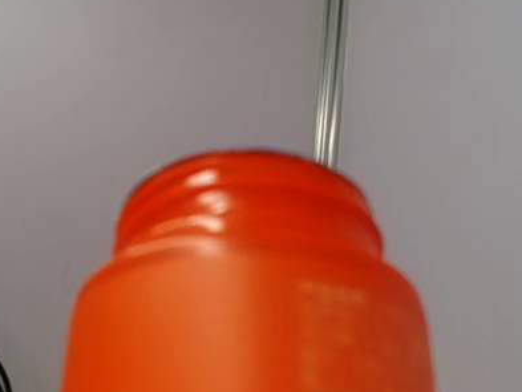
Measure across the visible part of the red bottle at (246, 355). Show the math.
Real size ~ 4.5 cm
Opposite edges: (68, 355), (429, 355)
Apparent size = 429 - 68 = 361 px
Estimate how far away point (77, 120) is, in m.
0.905
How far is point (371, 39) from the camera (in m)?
1.055
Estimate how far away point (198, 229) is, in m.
0.084
